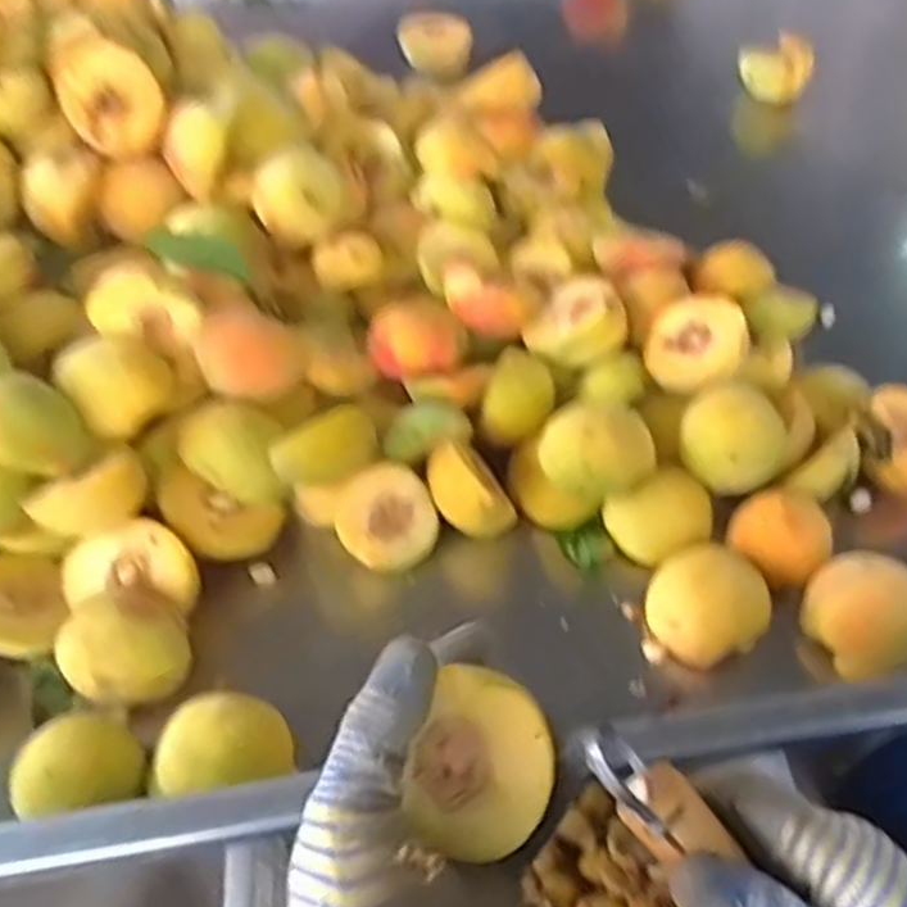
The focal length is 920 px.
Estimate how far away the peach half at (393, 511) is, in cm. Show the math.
Endpoints: (386, 461), (386, 573)
True size ≈ 6.4 cm
Size in the image = 573 - 461 = 112 px
Depth = focal length * true size / size in the image = 920 * 6.4 / 112 = 52.6 cm
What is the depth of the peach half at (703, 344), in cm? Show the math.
Endpoints: (643, 345), (751, 344)
True size ≈ 6.5 cm
Size in the image = sqrt((751 - 643)^2 + (345 - 344)^2) = 108 px
Depth = focal length * true size / size in the image = 920 * 6.5 / 108 = 55.4 cm
